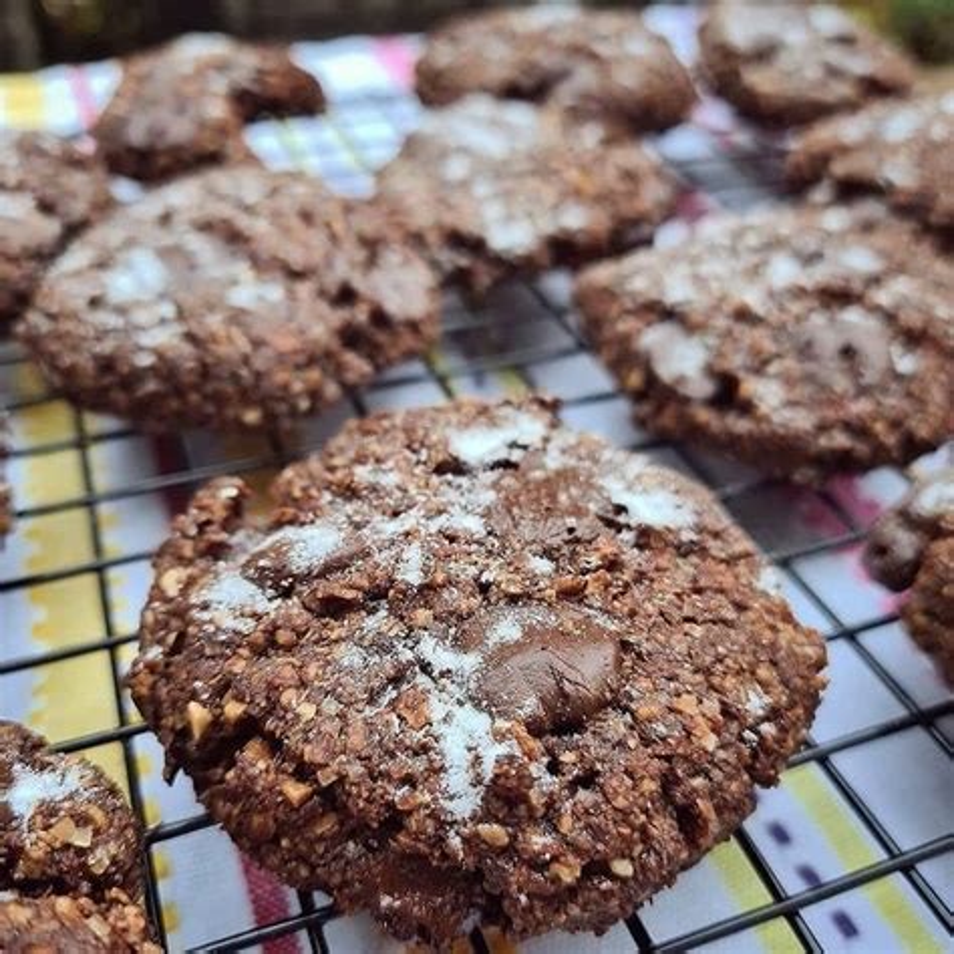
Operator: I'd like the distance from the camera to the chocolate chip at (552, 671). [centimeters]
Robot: 18.8 cm or so.
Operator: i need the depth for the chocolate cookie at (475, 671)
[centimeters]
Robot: The depth is 18.8 cm.
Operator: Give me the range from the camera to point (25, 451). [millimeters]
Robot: It's roughly 249 mm from the lens.
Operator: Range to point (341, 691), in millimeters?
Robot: 188 mm, roughly.
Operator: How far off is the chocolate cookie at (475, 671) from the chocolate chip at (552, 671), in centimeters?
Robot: Estimated: 0.8 cm.
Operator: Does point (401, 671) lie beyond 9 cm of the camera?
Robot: Yes
